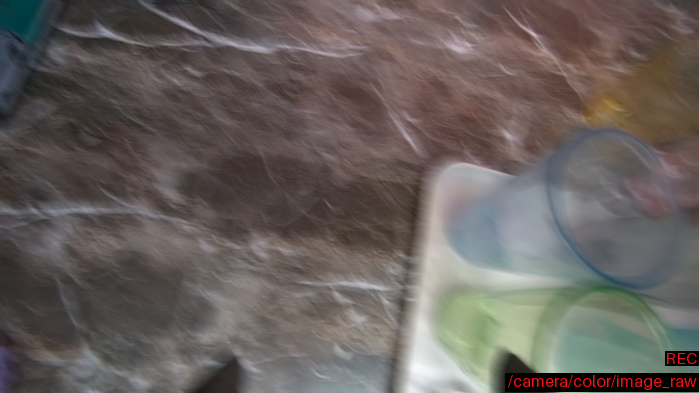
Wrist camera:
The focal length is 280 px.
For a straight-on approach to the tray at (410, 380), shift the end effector 0.038 m to the right and 0.149 m down.
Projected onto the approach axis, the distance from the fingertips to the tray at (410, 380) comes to 0.093 m.
